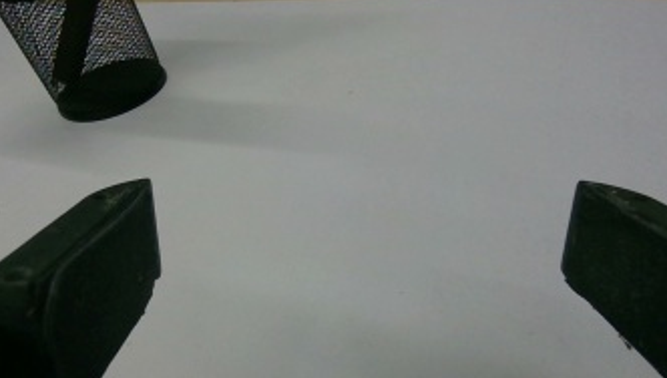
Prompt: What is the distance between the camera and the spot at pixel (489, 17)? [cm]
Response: 33.7

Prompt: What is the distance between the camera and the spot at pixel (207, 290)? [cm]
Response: 18.5

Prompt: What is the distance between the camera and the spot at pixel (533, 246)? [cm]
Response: 18.1

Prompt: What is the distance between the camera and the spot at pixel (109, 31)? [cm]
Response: 27.4

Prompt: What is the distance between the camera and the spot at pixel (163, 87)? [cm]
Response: 32.4

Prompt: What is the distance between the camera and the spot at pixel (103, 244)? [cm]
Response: 6.6

